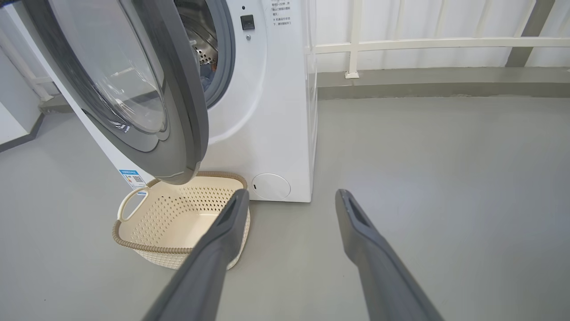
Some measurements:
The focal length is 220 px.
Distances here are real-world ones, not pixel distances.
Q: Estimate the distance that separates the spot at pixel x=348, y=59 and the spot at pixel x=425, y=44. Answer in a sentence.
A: Taking depth into account, the spot at pixel x=348, y=59 and the spot at pixel x=425, y=44 are 35.3 cm apart.
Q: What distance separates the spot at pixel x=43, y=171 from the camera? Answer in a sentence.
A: From where the picture was taken, the spot at pixel x=43, y=171 is about 90.4 cm away.
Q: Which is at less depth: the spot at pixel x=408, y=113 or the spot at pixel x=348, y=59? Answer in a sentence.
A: Between the spot at pixel x=408, y=113 and the spot at pixel x=348, y=59, the one more in the foreground is the spot at pixel x=408, y=113.
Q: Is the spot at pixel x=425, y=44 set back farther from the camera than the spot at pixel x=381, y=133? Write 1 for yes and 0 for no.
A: 1
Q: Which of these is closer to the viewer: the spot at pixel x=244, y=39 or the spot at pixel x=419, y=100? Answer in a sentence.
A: Between the spot at pixel x=419, y=100 and the spot at pixel x=244, y=39, the nearer to the camera turns out to be the spot at pixel x=244, y=39.
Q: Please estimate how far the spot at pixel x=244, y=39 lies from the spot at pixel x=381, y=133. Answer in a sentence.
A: The distance from the spot at pixel x=244, y=39 to the spot at pixel x=381, y=133 is 65.9 cm.
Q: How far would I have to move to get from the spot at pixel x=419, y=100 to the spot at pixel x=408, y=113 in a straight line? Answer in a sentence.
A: Going straight from the spot at pixel x=419, y=100 to the spot at pixel x=408, y=113 covers 15.4 cm.
